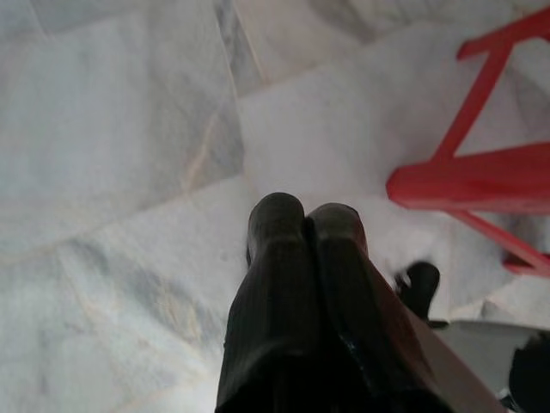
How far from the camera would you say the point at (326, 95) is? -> About 62.6 centimeters.
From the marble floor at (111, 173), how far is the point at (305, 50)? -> About 40.2 centimeters.
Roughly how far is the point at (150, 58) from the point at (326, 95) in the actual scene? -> About 31.0 centimeters.
